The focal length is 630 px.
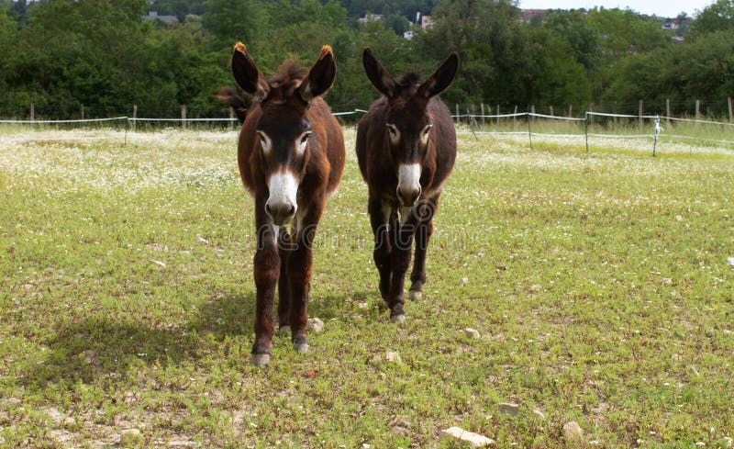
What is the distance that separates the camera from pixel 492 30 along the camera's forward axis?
5744 centimetres

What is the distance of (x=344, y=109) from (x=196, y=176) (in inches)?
1103

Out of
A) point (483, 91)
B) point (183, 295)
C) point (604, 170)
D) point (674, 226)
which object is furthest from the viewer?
point (483, 91)

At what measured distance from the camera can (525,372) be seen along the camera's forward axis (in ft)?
15.6

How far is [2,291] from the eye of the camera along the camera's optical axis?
20.4ft

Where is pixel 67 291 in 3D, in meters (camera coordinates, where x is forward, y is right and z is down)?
(6.38, -3.02, 0.68)

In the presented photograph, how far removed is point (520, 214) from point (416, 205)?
211 inches

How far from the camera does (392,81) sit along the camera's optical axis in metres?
5.73

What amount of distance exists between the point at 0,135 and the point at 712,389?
2379 centimetres

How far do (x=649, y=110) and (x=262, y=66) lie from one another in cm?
2673

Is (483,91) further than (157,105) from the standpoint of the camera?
Yes

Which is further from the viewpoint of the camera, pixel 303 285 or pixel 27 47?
pixel 27 47

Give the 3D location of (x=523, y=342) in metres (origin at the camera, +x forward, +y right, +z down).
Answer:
(5.38, 1.33, 1.01)

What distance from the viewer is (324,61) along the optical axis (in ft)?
15.6

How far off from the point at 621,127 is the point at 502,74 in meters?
27.1

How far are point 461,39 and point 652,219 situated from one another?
167ft

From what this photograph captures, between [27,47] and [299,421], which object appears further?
[27,47]

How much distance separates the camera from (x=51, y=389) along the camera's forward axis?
13.9 ft

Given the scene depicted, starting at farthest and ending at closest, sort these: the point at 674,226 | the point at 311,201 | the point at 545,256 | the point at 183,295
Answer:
the point at 674,226
the point at 545,256
the point at 183,295
the point at 311,201

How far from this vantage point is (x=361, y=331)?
5.64m

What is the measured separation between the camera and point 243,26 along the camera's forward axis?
49.2 m

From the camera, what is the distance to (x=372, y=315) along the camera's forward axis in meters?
6.15

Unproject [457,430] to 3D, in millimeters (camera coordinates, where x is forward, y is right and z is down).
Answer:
(3768, 538, 1224)
